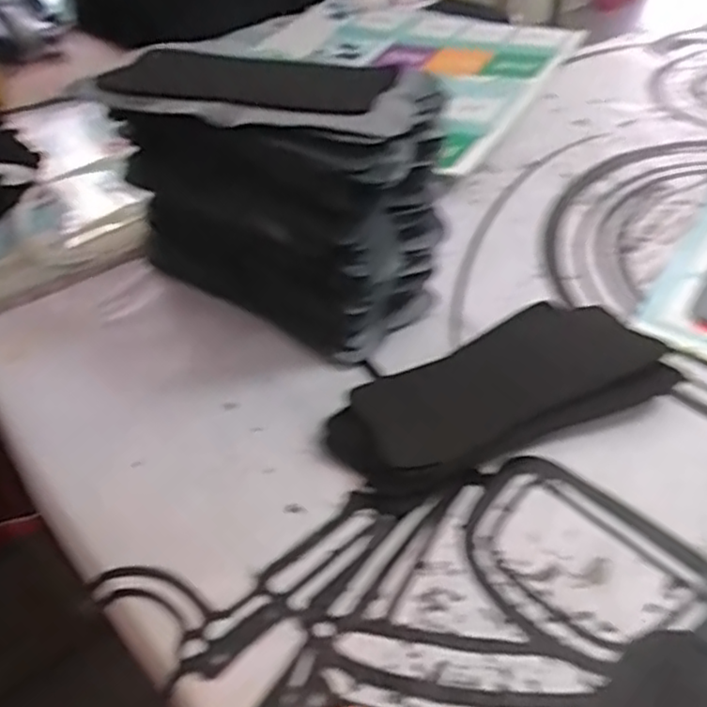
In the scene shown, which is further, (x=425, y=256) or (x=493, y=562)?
(x=425, y=256)

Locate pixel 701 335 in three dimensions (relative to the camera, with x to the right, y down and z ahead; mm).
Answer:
(226, -12, 446)

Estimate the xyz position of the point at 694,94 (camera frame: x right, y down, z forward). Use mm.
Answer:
(371, -282, 750)

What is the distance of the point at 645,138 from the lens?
67.4 cm

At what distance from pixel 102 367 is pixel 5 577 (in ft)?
2.08

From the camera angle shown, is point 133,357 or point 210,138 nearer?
point 210,138

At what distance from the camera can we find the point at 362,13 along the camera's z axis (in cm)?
98.9

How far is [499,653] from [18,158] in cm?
57.5

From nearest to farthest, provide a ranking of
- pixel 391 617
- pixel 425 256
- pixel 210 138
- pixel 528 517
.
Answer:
1. pixel 391 617
2. pixel 528 517
3. pixel 210 138
4. pixel 425 256

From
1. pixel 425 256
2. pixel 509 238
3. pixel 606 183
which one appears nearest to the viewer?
pixel 425 256

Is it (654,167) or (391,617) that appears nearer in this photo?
(391,617)

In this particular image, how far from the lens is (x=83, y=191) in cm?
62.9

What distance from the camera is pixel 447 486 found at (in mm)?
369

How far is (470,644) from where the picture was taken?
1.020 ft

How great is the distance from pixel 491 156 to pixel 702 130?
0.22m

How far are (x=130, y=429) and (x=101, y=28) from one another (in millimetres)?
734

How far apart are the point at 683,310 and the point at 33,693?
1.12 m

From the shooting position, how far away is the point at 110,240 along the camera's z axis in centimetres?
57.5

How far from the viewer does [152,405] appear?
0.44 metres

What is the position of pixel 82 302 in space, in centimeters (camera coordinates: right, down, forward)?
(-20.7, -3.9, 52.6)

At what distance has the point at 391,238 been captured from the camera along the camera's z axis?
422 millimetres

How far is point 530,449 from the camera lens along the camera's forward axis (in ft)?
1.26

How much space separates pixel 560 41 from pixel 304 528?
761 millimetres
